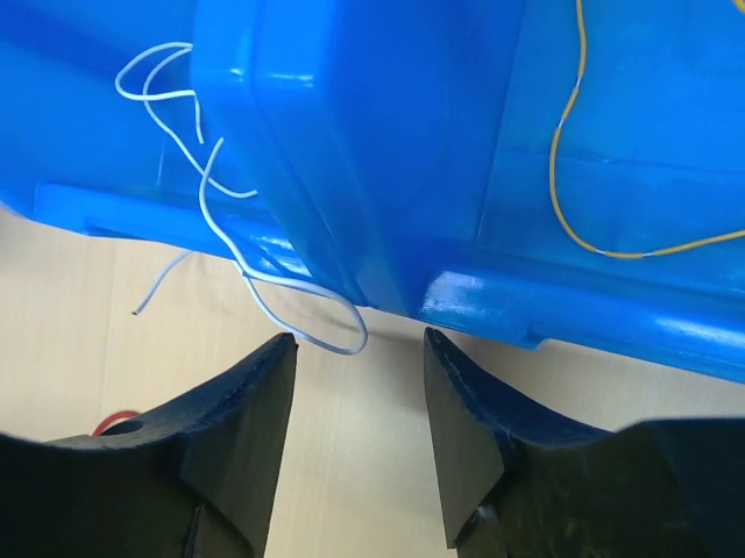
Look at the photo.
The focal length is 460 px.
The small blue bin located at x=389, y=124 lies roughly 3 inches from the fingertips.
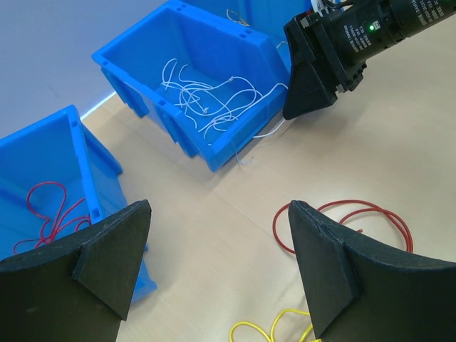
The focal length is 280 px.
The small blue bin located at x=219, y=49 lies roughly 13 inches from the fingertips.
